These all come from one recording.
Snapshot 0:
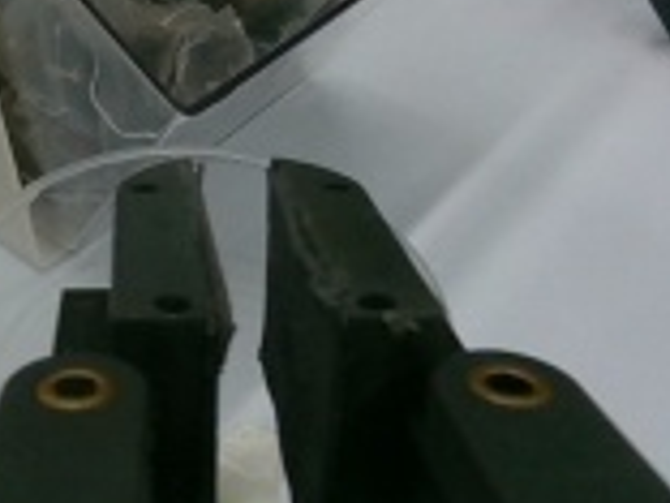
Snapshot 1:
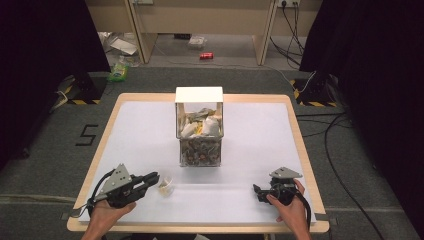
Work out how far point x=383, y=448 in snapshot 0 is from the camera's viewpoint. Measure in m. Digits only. 0.083
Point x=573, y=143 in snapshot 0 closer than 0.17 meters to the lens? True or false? false
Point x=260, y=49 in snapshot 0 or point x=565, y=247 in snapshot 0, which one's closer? point x=260, y=49 in snapshot 0
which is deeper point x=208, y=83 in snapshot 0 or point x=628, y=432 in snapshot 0 point x=628, y=432 in snapshot 0
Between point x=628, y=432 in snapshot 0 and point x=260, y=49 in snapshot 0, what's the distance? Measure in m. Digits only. 0.130
